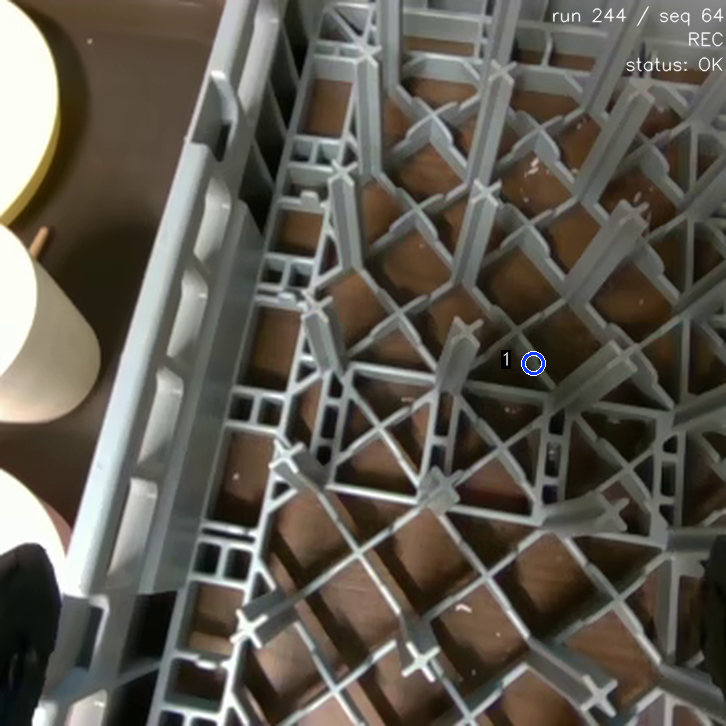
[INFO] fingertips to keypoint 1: 22cm
